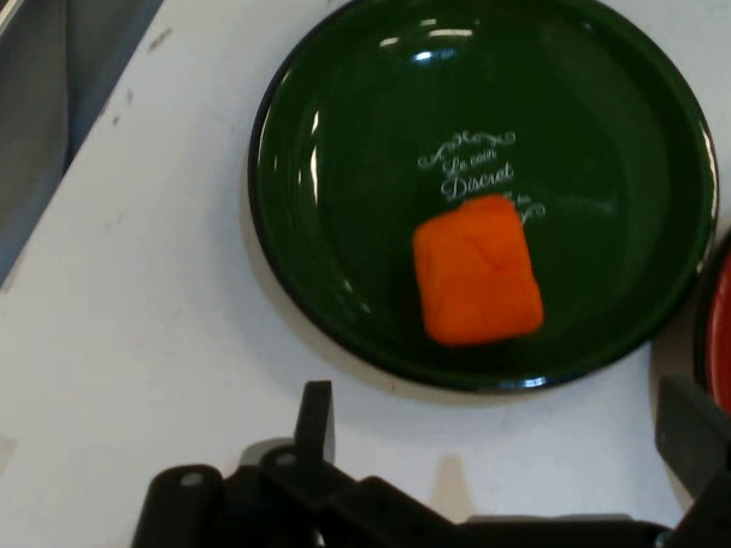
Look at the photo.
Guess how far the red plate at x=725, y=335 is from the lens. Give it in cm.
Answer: Around 31.5 centimetres.
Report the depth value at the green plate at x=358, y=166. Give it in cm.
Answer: Approximately 38.7 centimetres.
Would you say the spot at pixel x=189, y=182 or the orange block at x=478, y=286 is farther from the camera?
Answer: It would be the spot at pixel x=189, y=182.
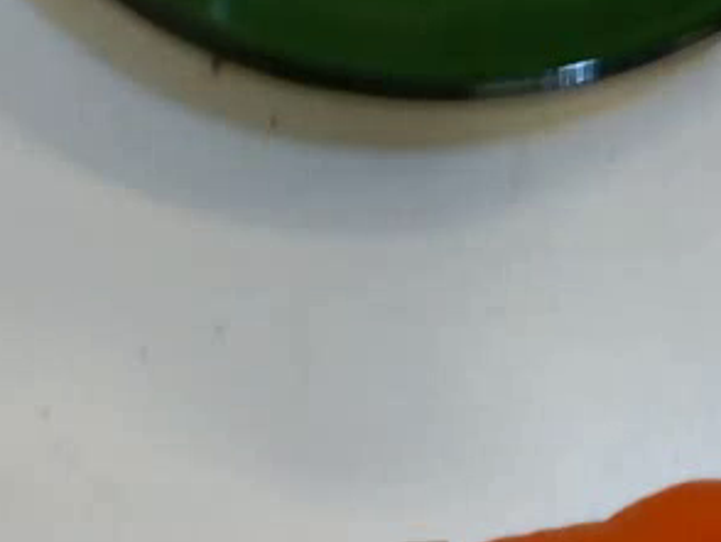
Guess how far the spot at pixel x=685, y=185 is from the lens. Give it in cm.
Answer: Around 32.5 centimetres.
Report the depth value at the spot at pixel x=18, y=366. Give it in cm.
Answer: Approximately 31.1 centimetres.
